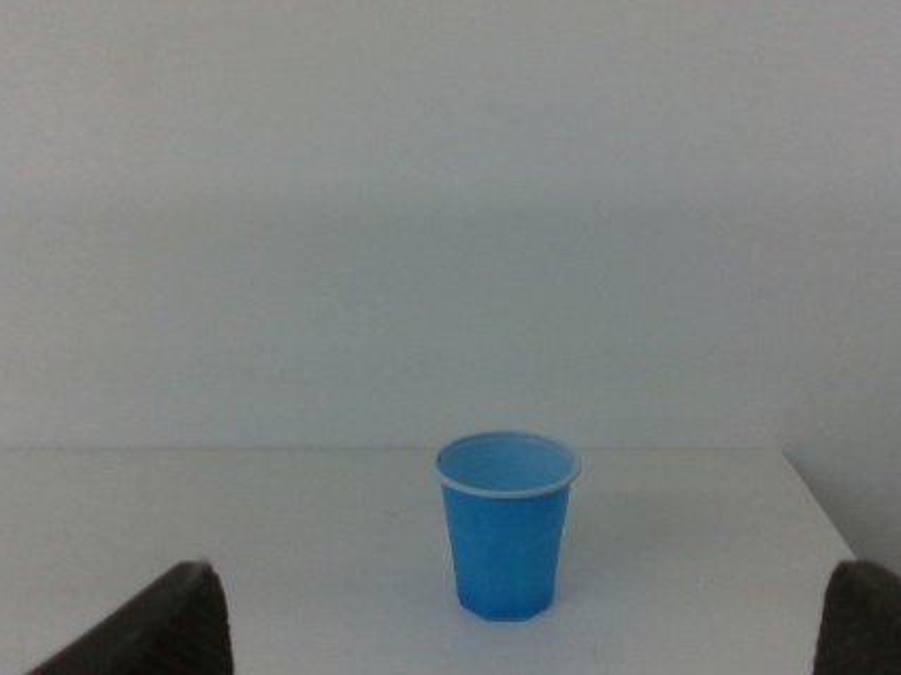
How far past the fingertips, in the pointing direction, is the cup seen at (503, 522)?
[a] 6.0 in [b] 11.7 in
[b] 11.7 in
